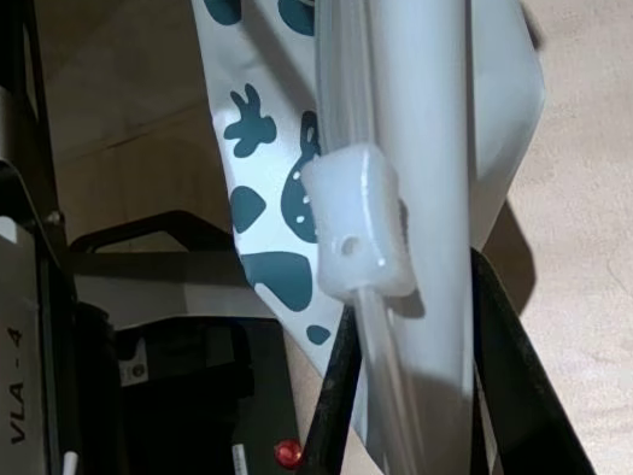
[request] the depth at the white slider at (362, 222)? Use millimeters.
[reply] About 68 millimeters.
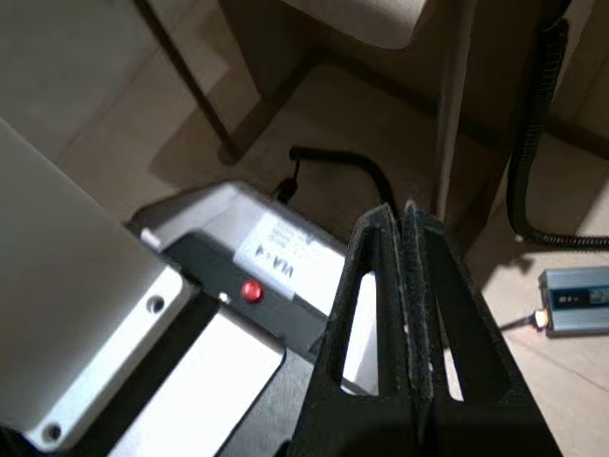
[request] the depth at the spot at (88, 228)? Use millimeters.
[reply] About 320 millimeters.
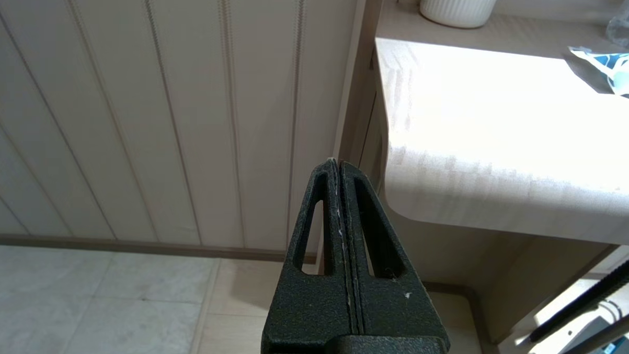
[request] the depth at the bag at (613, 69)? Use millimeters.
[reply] About 387 millimeters.
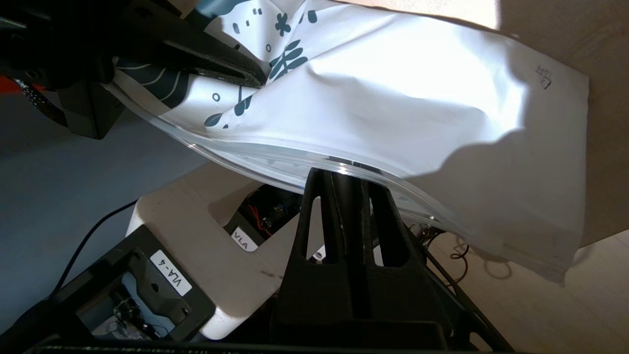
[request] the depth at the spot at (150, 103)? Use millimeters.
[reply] About 164 millimeters.
